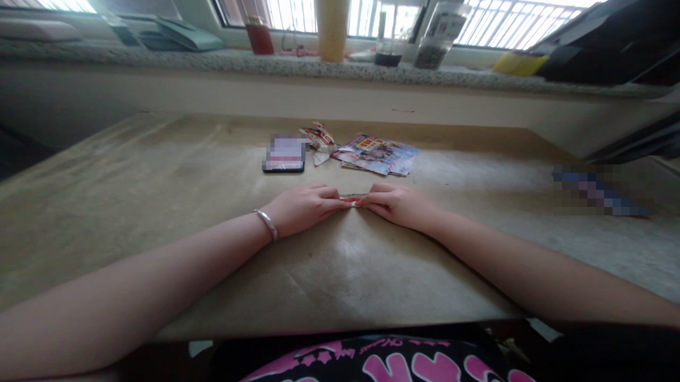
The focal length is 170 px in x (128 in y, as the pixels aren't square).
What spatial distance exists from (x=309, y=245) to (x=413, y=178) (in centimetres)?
26.0

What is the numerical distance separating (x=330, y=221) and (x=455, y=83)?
20.77 inches

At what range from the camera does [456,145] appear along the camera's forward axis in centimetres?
45.2

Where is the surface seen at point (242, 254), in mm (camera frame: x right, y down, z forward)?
(-114, 94, 190)

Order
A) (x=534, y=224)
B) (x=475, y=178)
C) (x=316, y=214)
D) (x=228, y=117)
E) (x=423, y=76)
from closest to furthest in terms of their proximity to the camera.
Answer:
(x=316, y=214)
(x=534, y=224)
(x=475, y=178)
(x=423, y=76)
(x=228, y=117)

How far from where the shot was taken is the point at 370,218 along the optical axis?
275 millimetres

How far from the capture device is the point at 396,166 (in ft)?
1.210

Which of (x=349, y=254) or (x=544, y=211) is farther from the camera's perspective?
(x=544, y=211)

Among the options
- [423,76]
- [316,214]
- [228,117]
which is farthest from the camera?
[228,117]

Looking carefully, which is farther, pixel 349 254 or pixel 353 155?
pixel 353 155

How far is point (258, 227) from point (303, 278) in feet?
0.322

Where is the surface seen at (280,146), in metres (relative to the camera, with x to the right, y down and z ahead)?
(-0.154, -0.145, 0.405)

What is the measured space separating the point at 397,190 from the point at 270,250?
20.2cm

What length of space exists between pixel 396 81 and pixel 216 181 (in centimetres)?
49.1

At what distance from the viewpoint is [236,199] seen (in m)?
0.278

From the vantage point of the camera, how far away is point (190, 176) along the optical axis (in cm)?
30.2

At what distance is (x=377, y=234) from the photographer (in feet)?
0.836

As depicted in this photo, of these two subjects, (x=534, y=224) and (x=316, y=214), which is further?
(x=534, y=224)

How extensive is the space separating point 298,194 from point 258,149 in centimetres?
23.1

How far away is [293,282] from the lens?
0.199 metres

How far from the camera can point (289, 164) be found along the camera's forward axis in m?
0.335

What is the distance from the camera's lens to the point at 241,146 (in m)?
0.375

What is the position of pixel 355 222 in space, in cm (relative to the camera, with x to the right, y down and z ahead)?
(1.7, 6.4, 26.9)
